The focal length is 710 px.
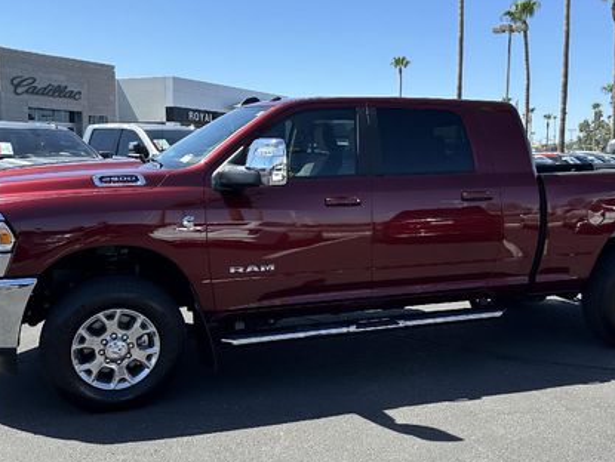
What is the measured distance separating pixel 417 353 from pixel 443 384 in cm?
77

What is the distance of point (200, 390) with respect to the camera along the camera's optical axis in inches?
191

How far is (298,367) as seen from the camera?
5.30m

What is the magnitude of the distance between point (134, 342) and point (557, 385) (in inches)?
113

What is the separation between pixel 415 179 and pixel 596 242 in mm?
1667

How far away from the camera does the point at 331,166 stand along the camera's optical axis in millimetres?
4871

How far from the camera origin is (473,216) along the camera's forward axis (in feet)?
16.6

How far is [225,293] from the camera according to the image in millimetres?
4620

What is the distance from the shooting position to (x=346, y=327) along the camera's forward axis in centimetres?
477

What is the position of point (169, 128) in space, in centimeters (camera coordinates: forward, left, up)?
(1410, 270, 203)

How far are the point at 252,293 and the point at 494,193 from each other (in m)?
1.92

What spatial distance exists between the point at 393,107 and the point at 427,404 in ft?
6.90

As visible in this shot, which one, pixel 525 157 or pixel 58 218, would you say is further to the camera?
pixel 525 157

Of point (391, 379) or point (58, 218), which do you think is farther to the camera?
point (391, 379)

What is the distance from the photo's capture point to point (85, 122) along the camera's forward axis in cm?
4693

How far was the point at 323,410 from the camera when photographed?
14.5ft

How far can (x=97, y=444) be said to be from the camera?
399 centimetres

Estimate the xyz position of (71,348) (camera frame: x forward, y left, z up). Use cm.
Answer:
(431, 141, -70)

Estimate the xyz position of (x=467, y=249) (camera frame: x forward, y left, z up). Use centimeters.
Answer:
(510, -117, -13)

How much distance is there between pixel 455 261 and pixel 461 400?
1.04 metres

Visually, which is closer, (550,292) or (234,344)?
(234,344)
